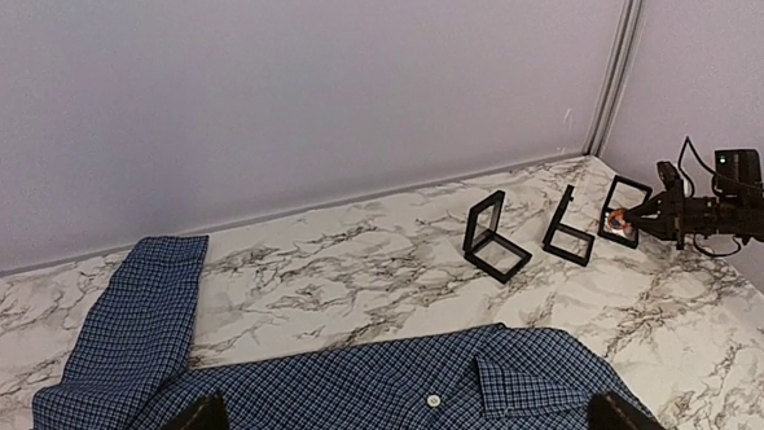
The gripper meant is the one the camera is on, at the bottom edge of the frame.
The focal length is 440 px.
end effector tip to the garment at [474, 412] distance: 33.7 cm
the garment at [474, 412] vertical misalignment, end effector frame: down by 26.2 cm
